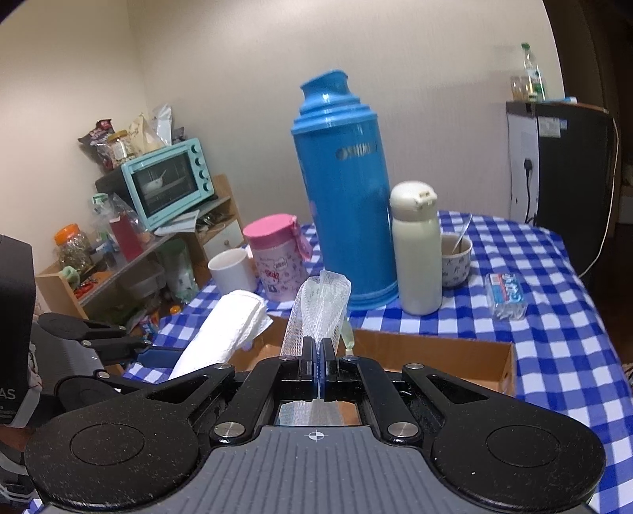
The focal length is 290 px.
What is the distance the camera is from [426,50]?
2.474 ft

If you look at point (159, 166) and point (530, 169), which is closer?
point (530, 169)

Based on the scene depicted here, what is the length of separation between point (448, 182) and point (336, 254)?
0.783 meters

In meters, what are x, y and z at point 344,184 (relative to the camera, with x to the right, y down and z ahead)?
(0.038, -0.117, 0.374)

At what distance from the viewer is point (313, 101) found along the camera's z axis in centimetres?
35.0

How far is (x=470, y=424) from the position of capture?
0.176 feet

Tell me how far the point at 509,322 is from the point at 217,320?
0.373 m

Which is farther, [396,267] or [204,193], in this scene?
[204,193]

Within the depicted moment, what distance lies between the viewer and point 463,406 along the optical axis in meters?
0.061

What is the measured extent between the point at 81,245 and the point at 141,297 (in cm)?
34.3

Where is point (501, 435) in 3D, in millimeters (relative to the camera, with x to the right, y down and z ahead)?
(40, 35, 48)

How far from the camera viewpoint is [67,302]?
0.632m

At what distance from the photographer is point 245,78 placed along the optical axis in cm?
101.1

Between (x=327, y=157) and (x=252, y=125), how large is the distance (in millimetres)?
939

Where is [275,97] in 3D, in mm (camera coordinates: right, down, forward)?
(-162, -707, 1026)

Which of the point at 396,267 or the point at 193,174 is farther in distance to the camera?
the point at 193,174

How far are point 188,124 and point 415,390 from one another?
1486mm

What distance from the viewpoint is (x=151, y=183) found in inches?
39.96

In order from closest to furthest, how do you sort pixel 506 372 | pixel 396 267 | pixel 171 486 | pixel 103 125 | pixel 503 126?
pixel 171 486, pixel 506 372, pixel 396 267, pixel 503 126, pixel 103 125

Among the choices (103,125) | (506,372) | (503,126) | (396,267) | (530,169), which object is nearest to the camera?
(506,372)

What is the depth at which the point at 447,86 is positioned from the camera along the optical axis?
0.803 m

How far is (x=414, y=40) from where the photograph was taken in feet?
2.452

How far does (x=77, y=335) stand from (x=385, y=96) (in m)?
1.092
